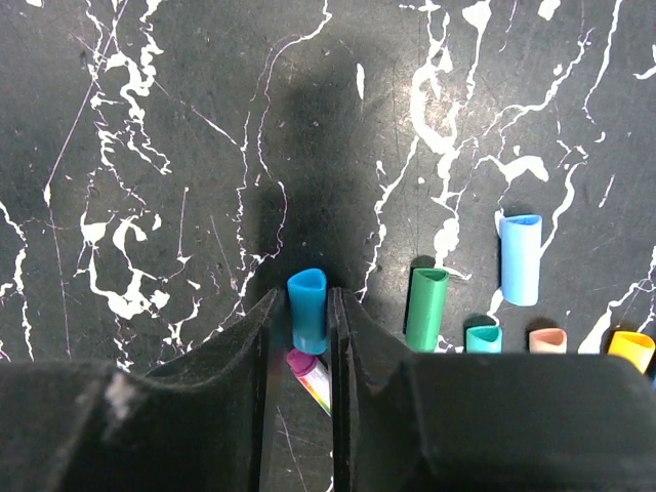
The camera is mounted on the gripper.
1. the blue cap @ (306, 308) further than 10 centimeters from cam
Yes
